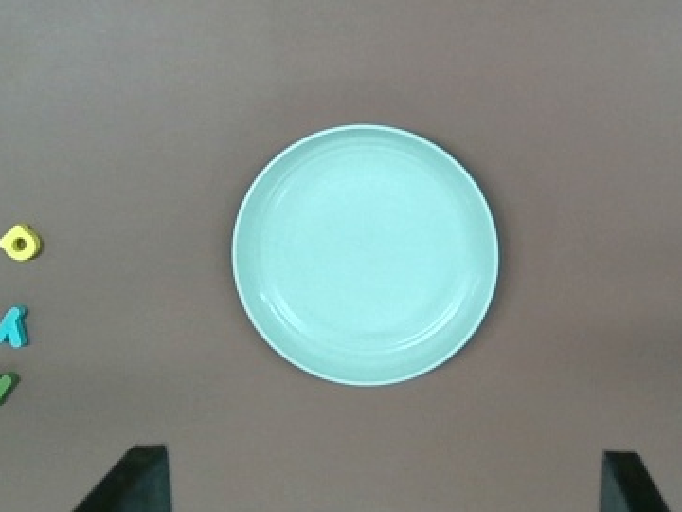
Is the blue plate seen at (366,239) small enough across to fit a 100 millimeters opening?
A. Yes B. No
B.

Estimate depth: the blue plate seen at (366,239).
A. 364 millimeters B. 567 millimeters
B.

